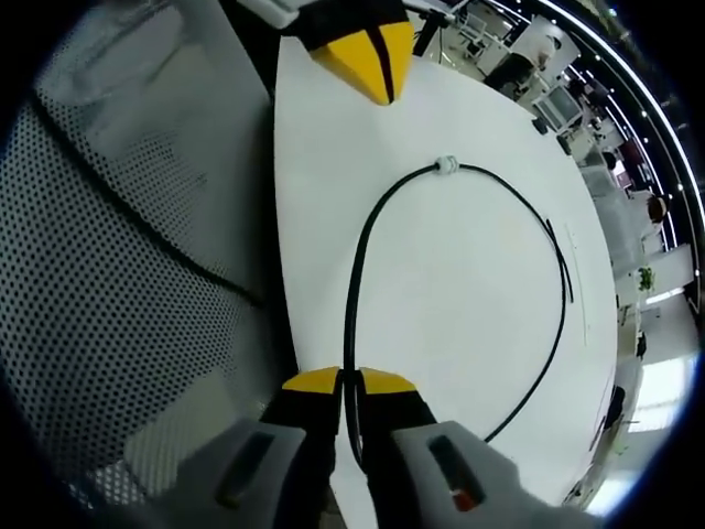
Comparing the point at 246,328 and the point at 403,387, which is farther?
the point at 246,328

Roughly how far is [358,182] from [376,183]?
0.019 m

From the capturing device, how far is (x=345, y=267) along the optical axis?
19.2 centimetres

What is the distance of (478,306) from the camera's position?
0.720 feet

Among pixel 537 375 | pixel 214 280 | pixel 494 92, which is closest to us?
pixel 214 280

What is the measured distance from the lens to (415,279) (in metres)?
0.206

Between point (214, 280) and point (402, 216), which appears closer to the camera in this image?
point (214, 280)

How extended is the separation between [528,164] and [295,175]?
18.42 inches

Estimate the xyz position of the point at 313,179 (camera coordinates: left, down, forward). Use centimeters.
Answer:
(3.6, -8.2, 20.4)

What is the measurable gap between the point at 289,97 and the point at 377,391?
30.8cm

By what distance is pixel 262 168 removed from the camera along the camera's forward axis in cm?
20.5

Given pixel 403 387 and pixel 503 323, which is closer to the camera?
pixel 403 387

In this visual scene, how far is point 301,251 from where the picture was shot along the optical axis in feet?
0.606

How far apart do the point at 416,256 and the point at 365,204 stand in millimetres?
68

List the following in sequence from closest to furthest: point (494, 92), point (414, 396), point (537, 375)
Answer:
point (414, 396), point (537, 375), point (494, 92)

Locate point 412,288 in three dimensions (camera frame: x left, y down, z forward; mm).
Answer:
(-54, 19, 203)

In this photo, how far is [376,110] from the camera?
0.832 feet

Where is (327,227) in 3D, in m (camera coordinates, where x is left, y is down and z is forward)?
(0.021, -0.034, 0.196)

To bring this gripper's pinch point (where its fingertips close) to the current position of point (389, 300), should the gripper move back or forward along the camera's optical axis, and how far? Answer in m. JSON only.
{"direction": "forward", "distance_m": 0.069}

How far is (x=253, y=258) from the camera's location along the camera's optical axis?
0.176 metres

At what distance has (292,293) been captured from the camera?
0.576ft

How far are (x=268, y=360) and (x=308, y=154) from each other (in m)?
0.193

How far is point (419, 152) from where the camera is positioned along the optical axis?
25.1 centimetres

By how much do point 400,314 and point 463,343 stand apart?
0.078 meters

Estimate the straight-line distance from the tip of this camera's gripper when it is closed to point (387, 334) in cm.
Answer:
6.7

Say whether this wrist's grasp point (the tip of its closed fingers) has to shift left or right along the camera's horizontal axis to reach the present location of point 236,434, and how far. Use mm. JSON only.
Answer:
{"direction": "left", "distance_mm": 36}

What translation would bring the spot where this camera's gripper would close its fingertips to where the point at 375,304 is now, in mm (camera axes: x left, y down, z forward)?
(-15, -30, 65)
